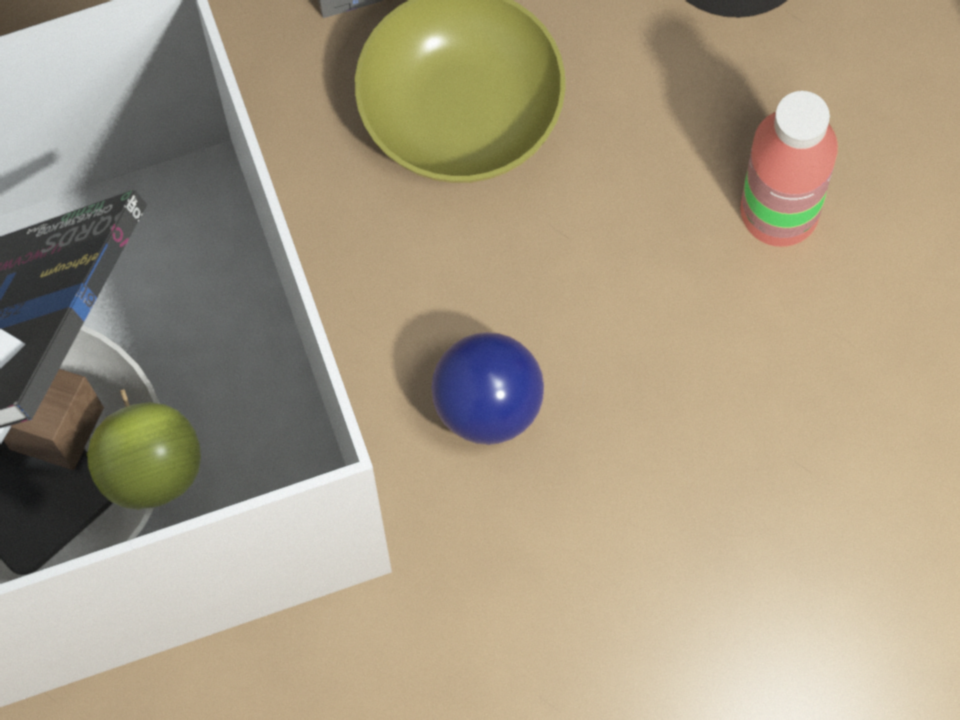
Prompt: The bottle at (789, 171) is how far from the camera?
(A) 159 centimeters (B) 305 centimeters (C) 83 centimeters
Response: (A) 159 centimeters

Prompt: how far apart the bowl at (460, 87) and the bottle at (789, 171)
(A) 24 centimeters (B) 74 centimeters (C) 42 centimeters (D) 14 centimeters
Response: (A) 24 centimeters

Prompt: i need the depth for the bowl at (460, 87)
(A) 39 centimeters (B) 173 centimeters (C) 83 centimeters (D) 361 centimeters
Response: (B) 173 centimeters

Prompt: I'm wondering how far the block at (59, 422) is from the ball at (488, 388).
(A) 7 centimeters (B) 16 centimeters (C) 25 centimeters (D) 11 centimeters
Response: (C) 25 centimeters

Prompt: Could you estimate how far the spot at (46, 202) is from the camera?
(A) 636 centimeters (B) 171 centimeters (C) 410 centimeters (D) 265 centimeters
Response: (B) 171 centimeters

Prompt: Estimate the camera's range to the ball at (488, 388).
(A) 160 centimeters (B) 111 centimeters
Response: (A) 160 centimeters

